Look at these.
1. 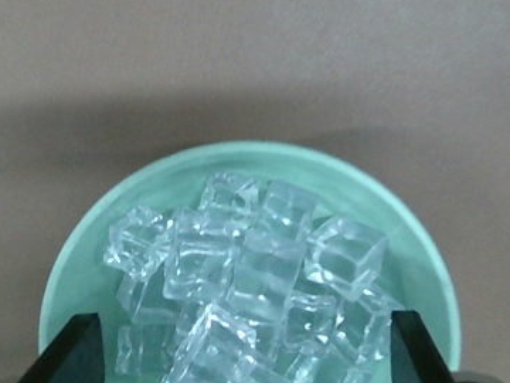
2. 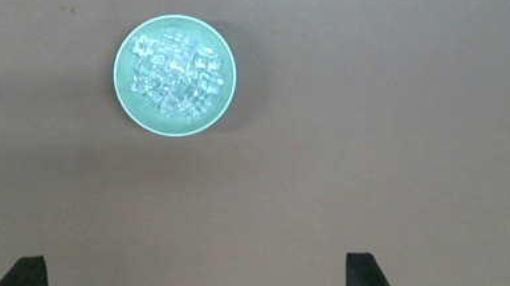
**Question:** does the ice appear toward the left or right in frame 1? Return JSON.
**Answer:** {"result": "right"}

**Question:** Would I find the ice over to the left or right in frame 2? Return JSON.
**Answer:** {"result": "left"}

